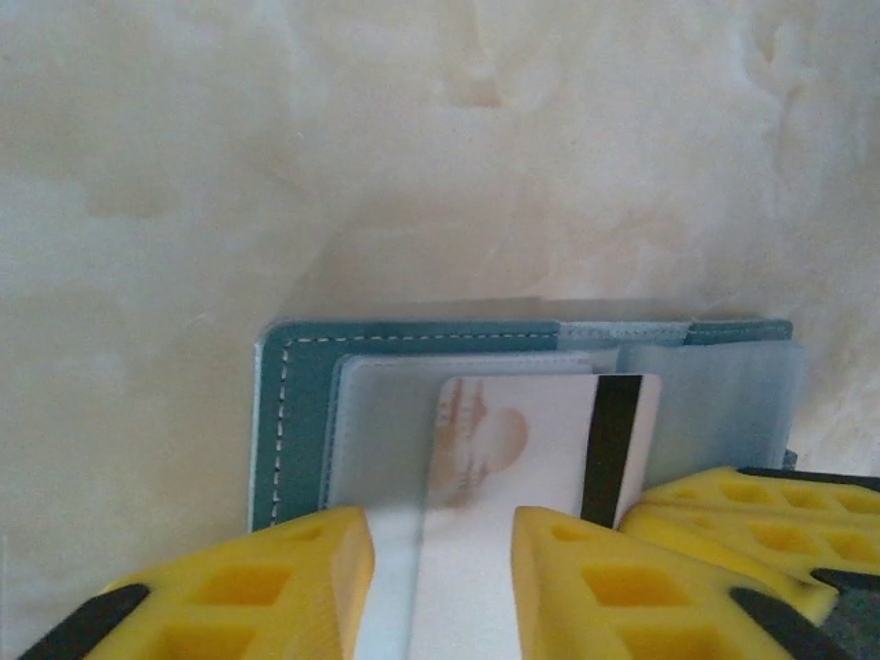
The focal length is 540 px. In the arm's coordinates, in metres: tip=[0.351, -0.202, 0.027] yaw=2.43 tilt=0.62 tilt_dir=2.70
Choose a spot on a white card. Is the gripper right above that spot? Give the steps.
White card: pixel (536, 428)
Spot straight below the gripper: (420, 517)
Gap right in the image: about 0.025 m
Gap up in the image: about 0.012 m
Image right, in the arm's axes = (cos(yaw), sin(yaw)) = (cos(2.43), sin(2.43)) = (-0.757, 0.653)
Image up, in the arm's axes = (-sin(yaw), cos(yaw)) = (-0.653, -0.757)
Move = gap right * image right + gap up * image up = 0.025 * (-0.757, 0.653) + 0.012 * (-0.653, -0.757) = (-0.027, 0.007) m
Target = tip + move = (0.351, -0.202) + (-0.027, 0.007) = (0.324, -0.195) m
Length of the move = sqrt((-0.027)^2 + 0.007^2) = 0.028 m
Lined up (within 0.02 m)? 0.028 >= 0.02, so no
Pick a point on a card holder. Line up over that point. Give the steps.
Card holder: pixel (296, 414)
Spot straight below the gripper: (420, 517)
Gap right in the image: about -0.019 m
Gap up in the image: about 0.023 m
Image right, in the arm's axes = (cos(yaw), sin(yaw)) = (cos(2.43), sin(2.43)) = (-0.757, 0.653)
Image up, in the arm's axes = (-sin(yaw), cos(yaw)) = (-0.653, -0.757)
Move = gap right * image right + gap up * image up = -0.019 * (-0.757, 0.653) + 0.023 * (-0.653, -0.757) = (-0.001, -0.030) m
Target = tip + move = (0.351, -0.202) + (-0.001, -0.030) = (0.350, -0.232) m
Length of the move = sqrt((-0.001)^2 + (-0.030)^2) = 0.030 m
Already lined up (within 0.02 m)? 0.030 >= 0.02, so no
